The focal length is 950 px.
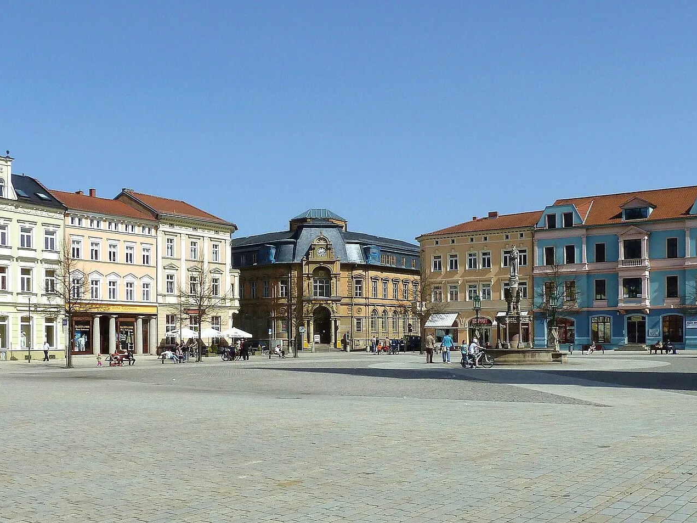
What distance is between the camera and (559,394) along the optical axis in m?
23.1

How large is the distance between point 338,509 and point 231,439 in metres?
5.25

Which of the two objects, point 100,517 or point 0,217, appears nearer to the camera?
point 100,517

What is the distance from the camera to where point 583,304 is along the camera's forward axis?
256ft

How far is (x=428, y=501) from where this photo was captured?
8.80 m

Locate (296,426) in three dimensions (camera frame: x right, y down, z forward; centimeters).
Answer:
(-83, 263, 1520)

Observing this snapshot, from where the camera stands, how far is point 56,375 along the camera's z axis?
39.9 meters

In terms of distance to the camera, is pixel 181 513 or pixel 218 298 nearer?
pixel 181 513

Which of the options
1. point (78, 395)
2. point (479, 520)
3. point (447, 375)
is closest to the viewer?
point (479, 520)

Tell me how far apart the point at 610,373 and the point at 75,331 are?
44140mm

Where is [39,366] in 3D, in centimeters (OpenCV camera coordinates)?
(-1722, 583, 5293)

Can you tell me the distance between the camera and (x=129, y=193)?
76.1 m

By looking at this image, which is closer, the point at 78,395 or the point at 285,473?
the point at 285,473

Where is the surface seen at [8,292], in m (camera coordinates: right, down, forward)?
(-22.54, 2.04, 63.00)

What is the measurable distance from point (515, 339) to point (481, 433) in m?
30.9

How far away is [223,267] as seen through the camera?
260 feet

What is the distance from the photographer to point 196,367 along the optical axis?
46.4 m

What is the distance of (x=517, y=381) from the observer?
96.9 ft

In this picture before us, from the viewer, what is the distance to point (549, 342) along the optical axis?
76.8m

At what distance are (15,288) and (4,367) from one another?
44.2ft

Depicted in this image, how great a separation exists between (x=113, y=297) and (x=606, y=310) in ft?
127

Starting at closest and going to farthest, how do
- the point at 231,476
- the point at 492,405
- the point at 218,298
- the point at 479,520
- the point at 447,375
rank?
the point at 479,520 → the point at 231,476 → the point at 492,405 → the point at 447,375 → the point at 218,298

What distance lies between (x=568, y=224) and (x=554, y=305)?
7076 mm
